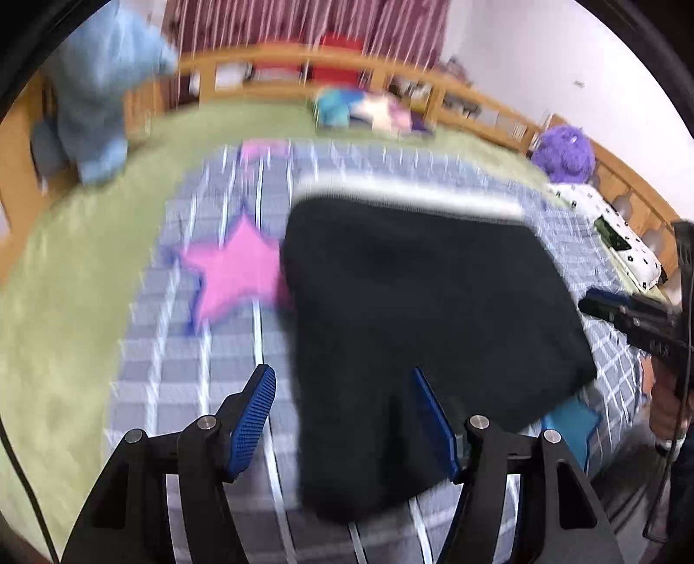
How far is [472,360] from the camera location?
0.178 m

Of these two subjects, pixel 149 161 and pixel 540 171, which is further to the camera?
pixel 540 171

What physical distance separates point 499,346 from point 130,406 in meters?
0.291

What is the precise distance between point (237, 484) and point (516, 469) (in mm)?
150

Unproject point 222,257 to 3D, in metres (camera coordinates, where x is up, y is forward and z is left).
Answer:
(0.047, 0.256, 0.125)

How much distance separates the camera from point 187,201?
294 millimetres

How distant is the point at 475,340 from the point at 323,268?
13.0 cm

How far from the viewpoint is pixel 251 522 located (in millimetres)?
114

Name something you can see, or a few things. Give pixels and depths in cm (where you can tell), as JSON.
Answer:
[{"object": "green cover", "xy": [57, 269]}, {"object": "grey checked blanket", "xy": [208, 347], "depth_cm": 18.8}, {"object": "white spotted pillow", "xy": [607, 230]}, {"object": "purple fluffy toy", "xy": [564, 154]}, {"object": "pants", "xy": [425, 304], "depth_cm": 19.9}, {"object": "wooden rail", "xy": [269, 54]}]

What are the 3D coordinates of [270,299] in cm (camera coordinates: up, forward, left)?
(0.3, 22.9, 6.4)

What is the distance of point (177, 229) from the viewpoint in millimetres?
269

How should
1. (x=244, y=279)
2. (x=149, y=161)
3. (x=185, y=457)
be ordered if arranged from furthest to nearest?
(x=149, y=161) > (x=244, y=279) > (x=185, y=457)

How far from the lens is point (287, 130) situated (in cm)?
58.2

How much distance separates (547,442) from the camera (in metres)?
0.057

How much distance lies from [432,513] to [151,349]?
0.243 metres

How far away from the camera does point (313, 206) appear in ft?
0.801

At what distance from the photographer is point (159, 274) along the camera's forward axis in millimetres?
227

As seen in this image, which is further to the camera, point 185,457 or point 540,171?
point 540,171
